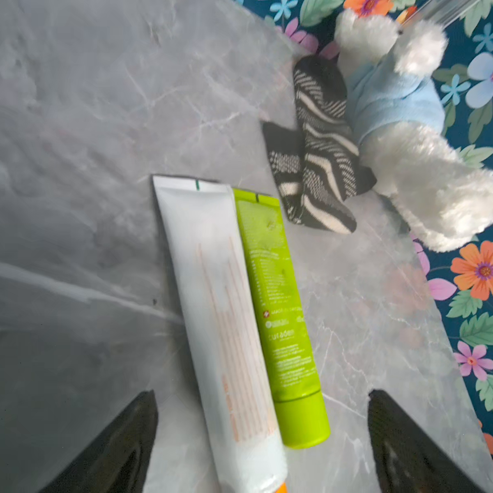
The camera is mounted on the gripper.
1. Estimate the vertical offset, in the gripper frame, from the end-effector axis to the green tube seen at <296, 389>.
You'd move 47 mm down.
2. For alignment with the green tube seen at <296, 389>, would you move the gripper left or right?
Right, no doubt.
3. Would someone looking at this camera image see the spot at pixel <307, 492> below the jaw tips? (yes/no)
Yes.
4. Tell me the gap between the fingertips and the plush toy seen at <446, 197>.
About 238 mm.
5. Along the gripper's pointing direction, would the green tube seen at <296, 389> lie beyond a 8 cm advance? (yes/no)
no
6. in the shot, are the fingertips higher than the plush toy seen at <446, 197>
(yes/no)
No.
